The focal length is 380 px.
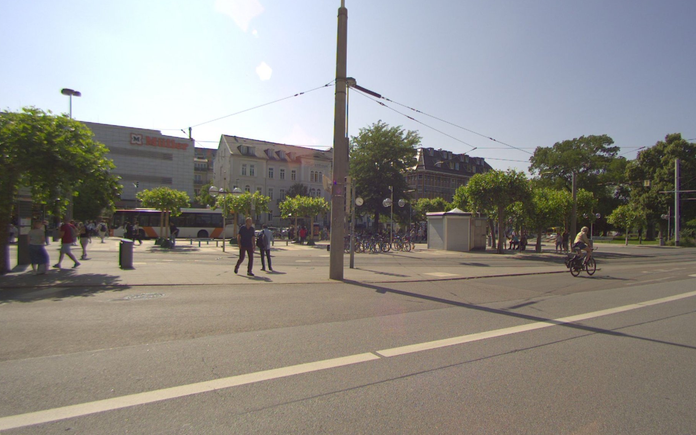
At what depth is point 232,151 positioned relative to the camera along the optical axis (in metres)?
67.8

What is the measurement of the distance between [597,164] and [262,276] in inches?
3043

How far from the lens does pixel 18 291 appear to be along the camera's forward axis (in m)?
8.77

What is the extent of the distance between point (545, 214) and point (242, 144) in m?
55.5

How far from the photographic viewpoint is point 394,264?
1610 cm

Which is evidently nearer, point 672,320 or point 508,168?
point 672,320

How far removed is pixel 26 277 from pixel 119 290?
383 cm

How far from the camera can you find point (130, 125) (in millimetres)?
66038

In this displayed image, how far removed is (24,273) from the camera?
37.7 feet

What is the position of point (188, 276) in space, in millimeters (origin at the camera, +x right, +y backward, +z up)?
(-4820, -11422, -1716)

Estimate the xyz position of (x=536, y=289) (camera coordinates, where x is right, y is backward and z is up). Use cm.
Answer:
(510, -998, -187)

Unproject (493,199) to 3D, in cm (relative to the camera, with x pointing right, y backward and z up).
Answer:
(953, -2427, 116)

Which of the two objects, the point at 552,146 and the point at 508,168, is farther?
the point at 552,146

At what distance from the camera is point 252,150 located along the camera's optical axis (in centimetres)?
7082

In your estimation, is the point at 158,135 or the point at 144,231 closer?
the point at 144,231

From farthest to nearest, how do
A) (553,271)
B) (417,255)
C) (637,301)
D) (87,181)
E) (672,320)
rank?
(417,255)
(553,271)
(87,181)
(637,301)
(672,320)

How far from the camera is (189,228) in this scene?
38.7 m

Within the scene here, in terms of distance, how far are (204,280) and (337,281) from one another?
146 inches

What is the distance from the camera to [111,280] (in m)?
10.3

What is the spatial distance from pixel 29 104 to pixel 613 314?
16.5 meters

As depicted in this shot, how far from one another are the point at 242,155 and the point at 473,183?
172 feet

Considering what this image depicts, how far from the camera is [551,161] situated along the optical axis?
239ft

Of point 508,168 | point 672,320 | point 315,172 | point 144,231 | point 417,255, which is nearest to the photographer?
point 672,320
